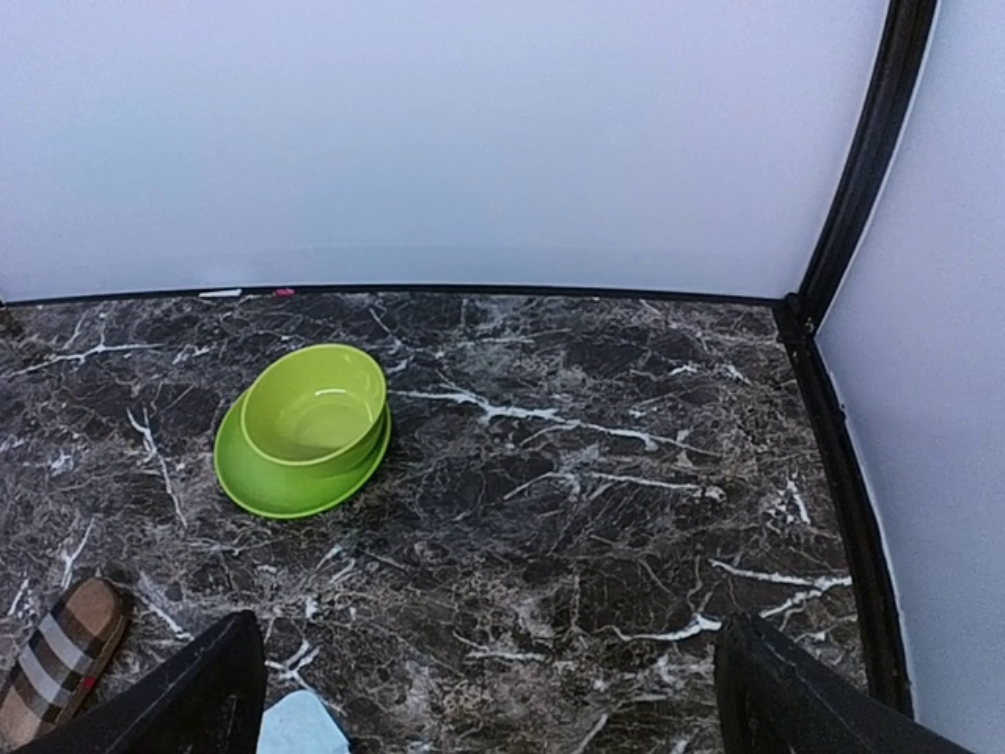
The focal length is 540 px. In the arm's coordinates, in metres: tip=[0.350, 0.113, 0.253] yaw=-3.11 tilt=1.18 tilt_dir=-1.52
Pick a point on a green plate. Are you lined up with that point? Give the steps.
Green plate: pixel (270, 490)
Where the gripper would land if lowered vertically: (503, 737)
Gap right in the image ≈ -0.178 m
Gap up in the image ≈ 0.171 m
Image right, in the arm's axes = (cos(yaw), sin(yaw)) = (cos(-3.11), sin(-3.11)) = (-1.000, -0.032)
Image up, in the arm's axes = (-sin(yaw), cos(yaw)) = (0.032, -1.000)
Move = gap right × image right + gap up × image up = -0.178 × (-1.000, -0.032) + 0.171 × (0.032, -1.000) = (0.183, -0.165) m
Goal = tip + move = (0.350, 0.113) + (0.183, -0.165) = (0.533, -0.052) m
Length of the move = √(0.183² + (-0.165)²) = 0.246 m
Lined up (within 0.02 m)? 0.246 ≥ 0.02, so no
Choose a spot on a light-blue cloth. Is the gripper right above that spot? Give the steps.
Light-blue cloth: pixel (299, 726)
Where the gripper would land if lowered vertically: (503, 737)
Gap right in the image ≈ -0.129 m
Gap up in the image ≈ -0.001 m
Image right, in the arm's axes = (cos(yaw), sin(yaw)) = (cos(-3.11), sin(-3.11)) = (-1.000, -0.032)
Image up, in the arm's axes = (-sin(yaw), cos(yaw)) = (0.032, -1.000)
Move = gap right × image right + gap up × image up = -0.129 × (-1.000, -0.032) + (-0.001) × (0.032, -1.000) = (0.129, 0.005) m
Goal = tip + move = (0.350, 0.113) + (0.129, 0.005) = (0.479, 0.118) m
Length of the move = √(0.129² + 0.005²) = 0.129 m
Lined up (within 0.02 m)? 0.129 ≥ 0.02, so no
